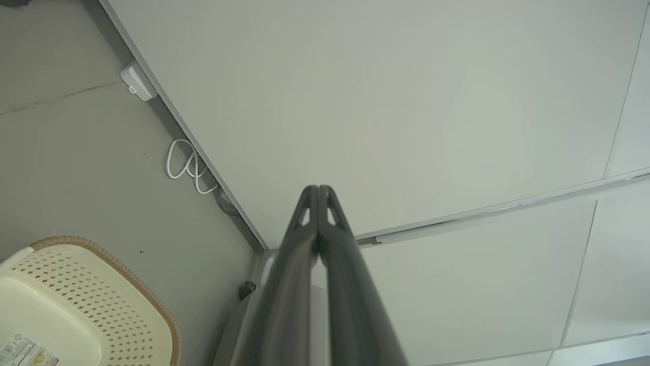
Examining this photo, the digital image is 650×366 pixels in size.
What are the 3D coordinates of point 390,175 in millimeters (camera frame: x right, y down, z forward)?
(206, -1, 777)

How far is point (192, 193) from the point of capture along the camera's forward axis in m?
0.769

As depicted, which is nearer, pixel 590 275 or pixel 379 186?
pixel 379 186

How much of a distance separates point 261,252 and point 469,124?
0.907 meters

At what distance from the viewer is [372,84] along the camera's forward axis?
25.04 inches

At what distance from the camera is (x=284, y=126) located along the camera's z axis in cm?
70.4

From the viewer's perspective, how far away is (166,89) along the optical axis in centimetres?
65.8

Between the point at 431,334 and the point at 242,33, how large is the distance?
1530mm

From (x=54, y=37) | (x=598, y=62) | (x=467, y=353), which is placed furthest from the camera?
(x=467, y=353)

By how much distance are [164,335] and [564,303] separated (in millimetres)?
1548

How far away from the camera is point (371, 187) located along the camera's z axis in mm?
806

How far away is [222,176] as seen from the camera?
80.2cm

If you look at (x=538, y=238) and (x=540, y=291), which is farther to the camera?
(x=540, y=291)

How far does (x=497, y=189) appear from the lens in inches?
31.11

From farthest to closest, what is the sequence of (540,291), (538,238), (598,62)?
(540,291) → (538,238) → (598,62)

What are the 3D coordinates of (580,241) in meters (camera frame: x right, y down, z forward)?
(0.948, 0.247, 0.876)

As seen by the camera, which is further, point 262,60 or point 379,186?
point 379,186

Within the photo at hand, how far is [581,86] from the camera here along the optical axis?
1.992 ft

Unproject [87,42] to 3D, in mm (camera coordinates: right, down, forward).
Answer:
(-566, -316, 558)

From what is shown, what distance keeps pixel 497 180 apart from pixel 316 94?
622mm

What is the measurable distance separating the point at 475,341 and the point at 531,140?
1.154 metres

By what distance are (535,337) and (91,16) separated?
7.205 feet

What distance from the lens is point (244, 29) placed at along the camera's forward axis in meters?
0.580
